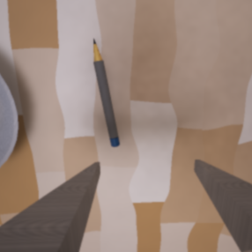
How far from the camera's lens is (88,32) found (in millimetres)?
159

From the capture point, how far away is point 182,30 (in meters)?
0.157

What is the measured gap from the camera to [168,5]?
0.152 m

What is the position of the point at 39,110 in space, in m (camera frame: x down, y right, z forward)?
(-0.015, -0.084, 0.177)

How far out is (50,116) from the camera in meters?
0.178

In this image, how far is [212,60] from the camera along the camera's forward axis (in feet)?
0.534

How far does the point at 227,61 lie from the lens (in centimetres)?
16.3

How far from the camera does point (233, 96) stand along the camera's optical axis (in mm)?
171

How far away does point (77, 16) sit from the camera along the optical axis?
0.510 ft

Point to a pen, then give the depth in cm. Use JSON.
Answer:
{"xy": [105, 97], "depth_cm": 16.4}

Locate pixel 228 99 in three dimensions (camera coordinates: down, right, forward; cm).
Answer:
(-2.7, 10.4, 17.2)
